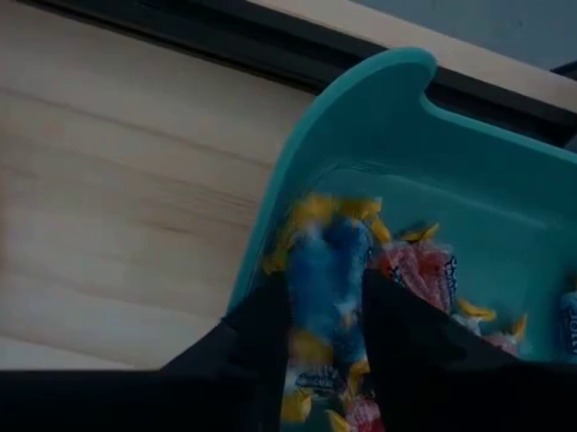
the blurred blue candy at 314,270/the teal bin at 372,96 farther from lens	blurred blue candy
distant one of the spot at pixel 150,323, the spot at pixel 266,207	spot at pixel 150,323
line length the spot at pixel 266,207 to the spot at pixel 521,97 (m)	0.130
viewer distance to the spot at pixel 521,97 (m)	0.158
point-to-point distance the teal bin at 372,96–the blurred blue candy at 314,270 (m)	0.065
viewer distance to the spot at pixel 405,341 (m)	0.070
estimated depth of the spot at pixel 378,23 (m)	0.161
